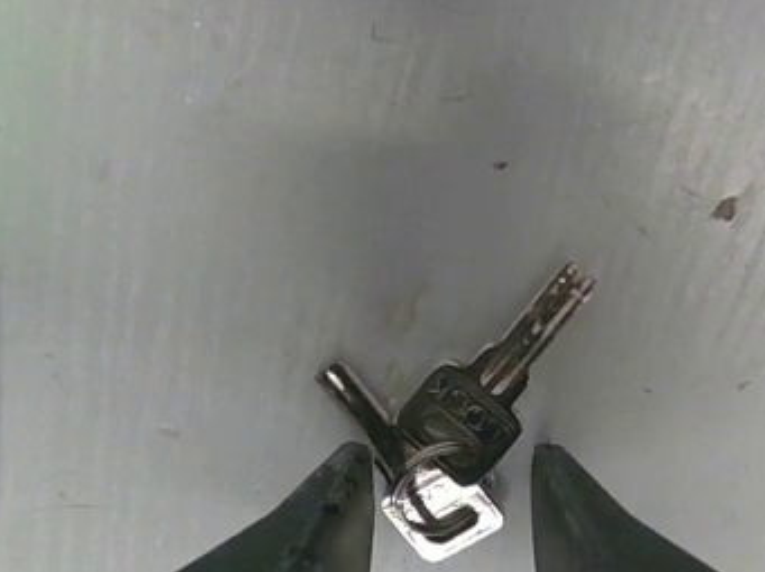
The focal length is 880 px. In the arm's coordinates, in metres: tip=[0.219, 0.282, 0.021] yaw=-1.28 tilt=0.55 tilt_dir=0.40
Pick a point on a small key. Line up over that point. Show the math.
Small key: pixel (461, 407)
Where the gripper would land: (452, 466)
Offset right in the image ≈ 0.001 m
Offset up in the image ≈ 0.011 m
Image right, in the arm's axes = (cos(yaw), sin(yaw)) = (cos(-1.28), sin(-1.28)) = (0.287, -0.958)
Image up, in the arm's axes = (-sin(yaw), cos(yaw)) = (0.958, 0.287)
Move = offset right × image right + offset up × image up = 0.001 × (0.287, -0.958) + 0.011 × (0.958, 0.287) = (0.011, 0.002) m
New position = tip + move = (0.219, 0.282) + (0.011, 0.002) = (0.230, 0.284) m
Distance to move = √(0.011² + 0.002²) = 0.011 m
Already lined up (within 0.02 m)? 0.011 < 0.02, so yes
